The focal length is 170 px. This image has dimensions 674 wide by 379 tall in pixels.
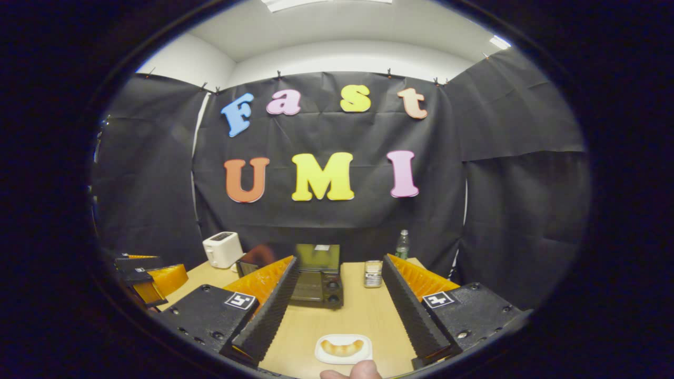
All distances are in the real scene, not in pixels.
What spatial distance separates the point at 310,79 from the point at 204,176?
3.428 ft

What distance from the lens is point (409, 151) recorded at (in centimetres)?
94.1

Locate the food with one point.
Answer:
[343, 347]

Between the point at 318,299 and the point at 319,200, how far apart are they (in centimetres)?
63.3

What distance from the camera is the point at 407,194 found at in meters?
0.943

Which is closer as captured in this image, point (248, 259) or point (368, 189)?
point (248, 259)

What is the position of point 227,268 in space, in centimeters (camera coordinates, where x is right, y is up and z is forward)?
(-55.8, -42.9, 63.6)

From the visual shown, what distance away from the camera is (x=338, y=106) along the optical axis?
958 mm

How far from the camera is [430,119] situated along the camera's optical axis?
0.920 m

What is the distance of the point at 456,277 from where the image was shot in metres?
0.866

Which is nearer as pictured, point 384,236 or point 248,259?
point 248,259

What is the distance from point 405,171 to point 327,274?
785 millimetres

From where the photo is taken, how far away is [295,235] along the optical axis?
96.3 centimetres

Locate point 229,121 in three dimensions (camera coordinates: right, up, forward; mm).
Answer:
(-740, 560, 882)

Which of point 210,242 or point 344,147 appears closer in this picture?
point 210,242

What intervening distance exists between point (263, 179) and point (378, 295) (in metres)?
0.924

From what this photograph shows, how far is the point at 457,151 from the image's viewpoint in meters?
0.906

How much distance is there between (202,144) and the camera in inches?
31.53
